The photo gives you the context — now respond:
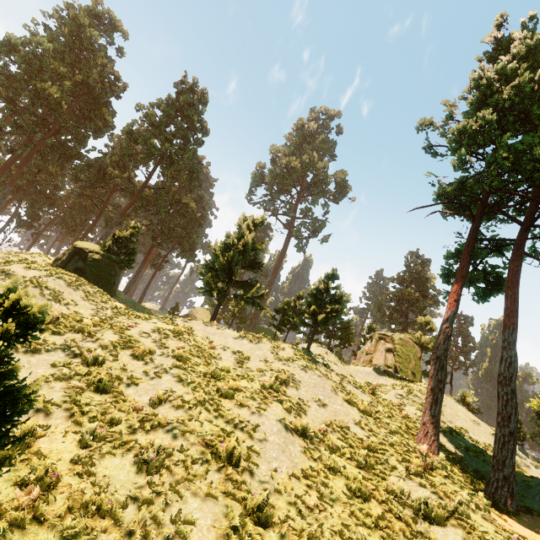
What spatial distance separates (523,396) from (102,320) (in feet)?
339

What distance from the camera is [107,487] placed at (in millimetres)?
5184

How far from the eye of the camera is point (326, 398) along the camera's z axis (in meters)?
12.5

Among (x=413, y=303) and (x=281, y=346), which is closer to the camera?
(x=281, y=346)

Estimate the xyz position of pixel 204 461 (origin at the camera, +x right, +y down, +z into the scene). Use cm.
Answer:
(-154, 453, 637)

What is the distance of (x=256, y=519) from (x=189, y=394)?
4217 mm

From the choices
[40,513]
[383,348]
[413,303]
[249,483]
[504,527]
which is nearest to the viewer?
[40,513]

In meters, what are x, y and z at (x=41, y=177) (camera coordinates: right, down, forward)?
(-35.82, -14.50, 42.38)

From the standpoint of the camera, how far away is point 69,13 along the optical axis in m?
39.4

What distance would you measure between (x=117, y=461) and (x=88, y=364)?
437cm

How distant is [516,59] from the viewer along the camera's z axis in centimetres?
1353

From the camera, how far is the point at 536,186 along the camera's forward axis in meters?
13.5

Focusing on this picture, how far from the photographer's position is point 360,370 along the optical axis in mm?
21812

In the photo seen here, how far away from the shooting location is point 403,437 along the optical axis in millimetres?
11352

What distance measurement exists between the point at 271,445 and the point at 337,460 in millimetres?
2474

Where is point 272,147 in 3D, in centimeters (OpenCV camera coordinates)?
(56, -2330, 5125)

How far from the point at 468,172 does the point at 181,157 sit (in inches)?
1185

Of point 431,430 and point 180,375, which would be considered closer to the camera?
point 180,375

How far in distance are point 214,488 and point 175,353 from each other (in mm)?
5960

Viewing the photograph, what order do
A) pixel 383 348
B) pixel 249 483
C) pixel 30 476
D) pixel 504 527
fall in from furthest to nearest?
pixel 383 348
pixel 504 527
pixel 249 483
pixel 30 476

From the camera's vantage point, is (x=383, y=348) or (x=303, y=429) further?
(x=383, y=348)

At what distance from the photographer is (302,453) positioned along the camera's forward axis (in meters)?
8.15

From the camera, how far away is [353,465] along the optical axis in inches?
341
